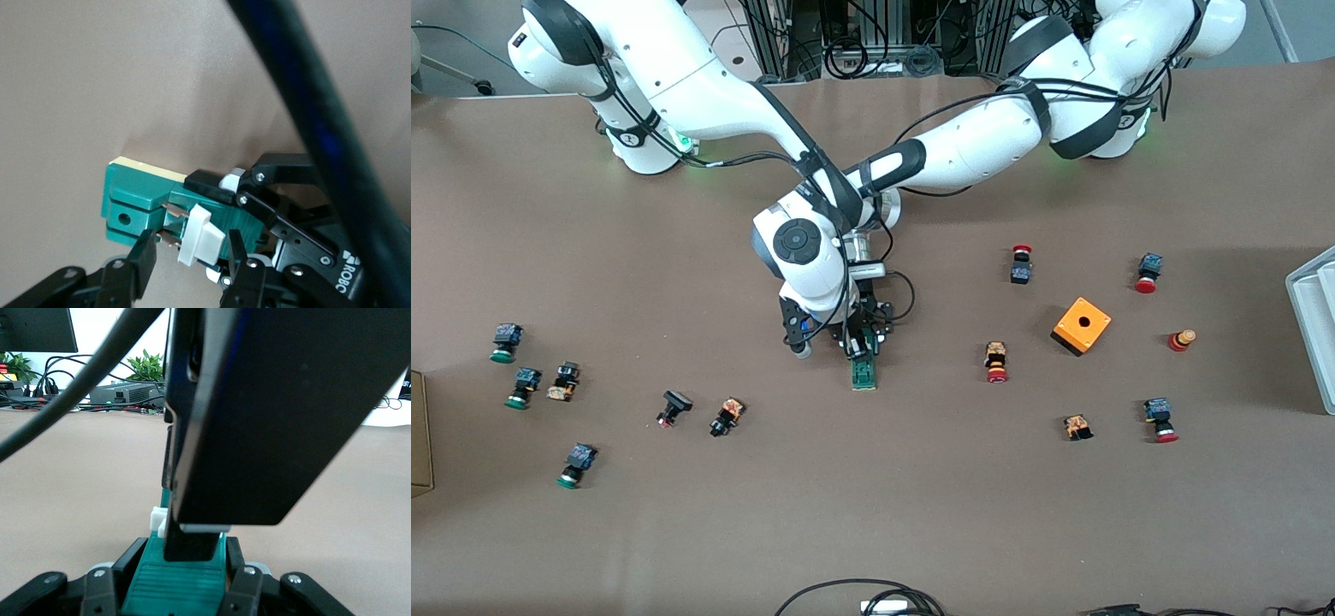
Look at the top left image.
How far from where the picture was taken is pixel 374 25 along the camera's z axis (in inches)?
5.79

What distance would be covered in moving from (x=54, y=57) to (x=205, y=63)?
11.6cm

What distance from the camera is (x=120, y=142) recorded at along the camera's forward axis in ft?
0.642

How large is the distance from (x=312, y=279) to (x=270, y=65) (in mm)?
117

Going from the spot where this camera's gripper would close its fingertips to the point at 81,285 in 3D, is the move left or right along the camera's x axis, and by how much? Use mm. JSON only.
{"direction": "left", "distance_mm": 44}

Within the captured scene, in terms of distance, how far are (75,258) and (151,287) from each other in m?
0.079

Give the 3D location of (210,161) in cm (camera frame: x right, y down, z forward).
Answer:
(0.2, 0.4, 18.7)

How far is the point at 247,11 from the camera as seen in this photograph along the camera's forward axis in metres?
0.151

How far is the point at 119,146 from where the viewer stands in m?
0.197

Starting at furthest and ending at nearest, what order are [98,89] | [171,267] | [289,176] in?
[171,267] > [98,89] > [289,176]

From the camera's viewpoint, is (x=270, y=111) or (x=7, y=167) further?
(x=7, y=167)

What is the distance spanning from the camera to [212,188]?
0.160m

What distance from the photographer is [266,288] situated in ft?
0.341

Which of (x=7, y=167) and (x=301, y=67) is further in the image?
(x=7, y=167)

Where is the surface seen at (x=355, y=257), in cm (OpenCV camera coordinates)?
(8.0, 5.5, 13.3)

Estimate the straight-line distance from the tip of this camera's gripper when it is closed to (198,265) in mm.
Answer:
62

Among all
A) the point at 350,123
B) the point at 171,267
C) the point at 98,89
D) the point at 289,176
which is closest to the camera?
the point at 289,176

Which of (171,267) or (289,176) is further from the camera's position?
(171,267)

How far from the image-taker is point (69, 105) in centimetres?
19.5

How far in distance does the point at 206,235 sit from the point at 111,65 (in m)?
0.137

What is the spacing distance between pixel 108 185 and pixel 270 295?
0.127 metres

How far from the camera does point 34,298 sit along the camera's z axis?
0.093m

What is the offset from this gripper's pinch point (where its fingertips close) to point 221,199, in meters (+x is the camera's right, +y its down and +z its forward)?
(0.020, -0.031, -0.003)

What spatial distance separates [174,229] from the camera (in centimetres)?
16.9

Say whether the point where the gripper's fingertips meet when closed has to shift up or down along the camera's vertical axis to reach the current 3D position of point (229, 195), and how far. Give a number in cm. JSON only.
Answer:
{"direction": "up", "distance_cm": 3.4}

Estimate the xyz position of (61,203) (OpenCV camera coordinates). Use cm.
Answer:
(-13.0, 4.4, 22.2)

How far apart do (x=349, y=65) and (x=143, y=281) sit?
0.177 m
